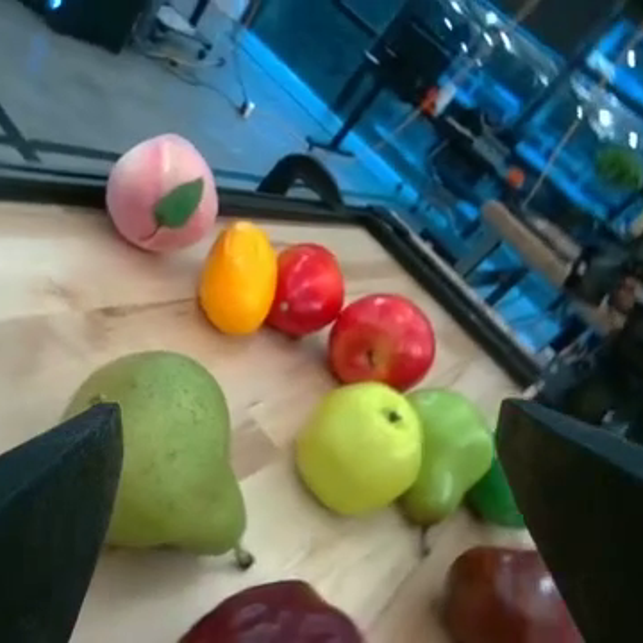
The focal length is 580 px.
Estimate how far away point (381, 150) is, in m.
4.745
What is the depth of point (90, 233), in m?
0.401
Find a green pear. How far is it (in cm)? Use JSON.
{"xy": [177, 509], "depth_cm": 21.5}
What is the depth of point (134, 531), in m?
0.213
